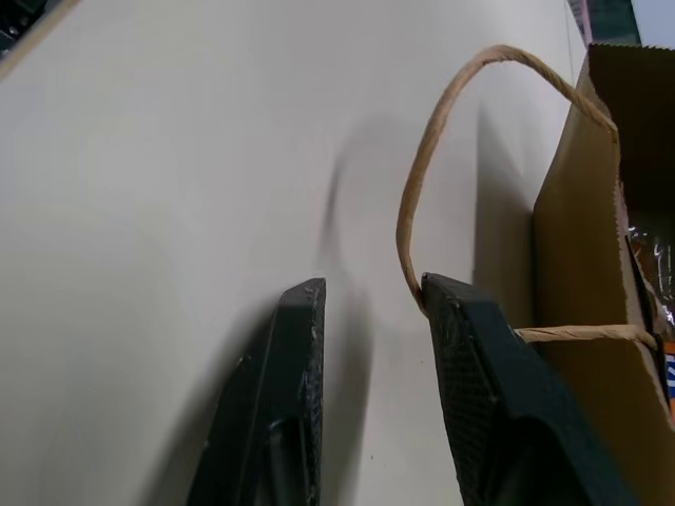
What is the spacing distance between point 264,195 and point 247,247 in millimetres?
15

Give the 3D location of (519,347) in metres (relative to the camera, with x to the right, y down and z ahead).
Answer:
(0.030, 0.015, 0.066)

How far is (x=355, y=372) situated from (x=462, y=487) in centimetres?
4.1

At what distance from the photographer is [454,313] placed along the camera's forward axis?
7.6 cm

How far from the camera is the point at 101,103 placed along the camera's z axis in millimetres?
78

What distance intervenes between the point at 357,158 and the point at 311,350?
7.7 cm

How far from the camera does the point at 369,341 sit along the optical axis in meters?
0.12

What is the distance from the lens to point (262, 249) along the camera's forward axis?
9.9 cm

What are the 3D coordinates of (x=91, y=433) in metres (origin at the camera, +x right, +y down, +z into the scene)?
(-0.040, 0.030, 0.068)

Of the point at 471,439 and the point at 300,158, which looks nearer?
the point at 471,439

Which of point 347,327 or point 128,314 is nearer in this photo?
point 128,314

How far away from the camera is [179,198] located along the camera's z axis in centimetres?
8.7

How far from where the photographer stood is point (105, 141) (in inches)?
3.06

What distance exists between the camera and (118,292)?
0.07 meters

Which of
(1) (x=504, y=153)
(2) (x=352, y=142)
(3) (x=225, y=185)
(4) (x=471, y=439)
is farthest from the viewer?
(1) (x=504, y=153)

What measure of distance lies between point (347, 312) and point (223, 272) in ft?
0.12

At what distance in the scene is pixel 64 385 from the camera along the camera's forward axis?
0.220 feet

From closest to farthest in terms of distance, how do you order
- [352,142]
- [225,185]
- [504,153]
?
[225,185], [352,142], [504,153]

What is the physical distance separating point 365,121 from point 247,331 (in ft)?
0.27

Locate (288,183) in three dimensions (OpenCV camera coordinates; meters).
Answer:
(-0.012, -0.018, 0.109)

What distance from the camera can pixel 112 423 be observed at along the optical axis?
70 mm

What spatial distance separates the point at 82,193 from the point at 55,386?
0.109ft

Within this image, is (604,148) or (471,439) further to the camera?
(604,148)
